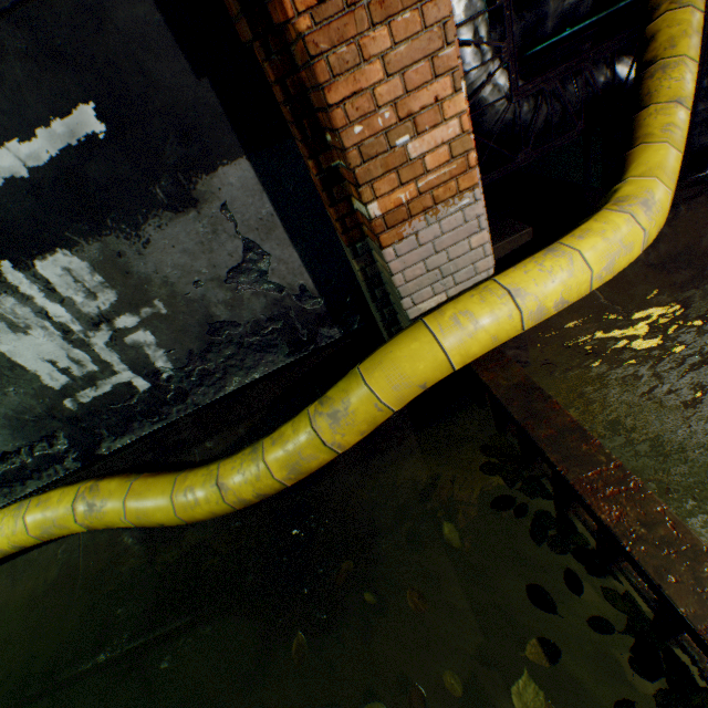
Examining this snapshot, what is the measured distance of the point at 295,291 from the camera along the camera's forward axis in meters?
2.87

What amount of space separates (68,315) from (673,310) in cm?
450

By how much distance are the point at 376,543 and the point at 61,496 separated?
2.66 meters

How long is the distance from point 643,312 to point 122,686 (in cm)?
470

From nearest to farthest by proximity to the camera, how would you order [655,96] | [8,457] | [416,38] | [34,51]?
[416,38] < [34,51] < [655,96] < [8,457]

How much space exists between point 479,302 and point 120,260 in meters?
2.40

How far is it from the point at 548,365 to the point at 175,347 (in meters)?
2.99

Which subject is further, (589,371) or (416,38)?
(589,371)

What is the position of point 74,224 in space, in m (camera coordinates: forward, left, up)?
(2.24, 1.77, 0.82)

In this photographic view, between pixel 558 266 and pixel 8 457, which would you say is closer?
pixel 558 266

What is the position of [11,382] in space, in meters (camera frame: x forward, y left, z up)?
(2.73, 2.64, -0.22)

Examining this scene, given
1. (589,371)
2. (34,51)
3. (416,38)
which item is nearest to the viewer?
(416,38)

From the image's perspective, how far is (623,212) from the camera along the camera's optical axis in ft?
7.50

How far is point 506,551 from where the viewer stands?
2.15 meters

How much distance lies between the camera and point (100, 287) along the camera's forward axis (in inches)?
98.1

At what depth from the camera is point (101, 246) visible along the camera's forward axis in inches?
92.4

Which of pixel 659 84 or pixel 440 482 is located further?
pixel 659 84

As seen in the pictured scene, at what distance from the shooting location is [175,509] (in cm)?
271

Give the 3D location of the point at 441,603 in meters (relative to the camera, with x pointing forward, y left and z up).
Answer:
(2.09, -0.52, -1.47)

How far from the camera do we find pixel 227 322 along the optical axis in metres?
2.88

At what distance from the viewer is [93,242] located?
233 cm

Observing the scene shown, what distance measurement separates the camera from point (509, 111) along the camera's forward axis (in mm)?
3525

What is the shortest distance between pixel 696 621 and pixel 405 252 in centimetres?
197
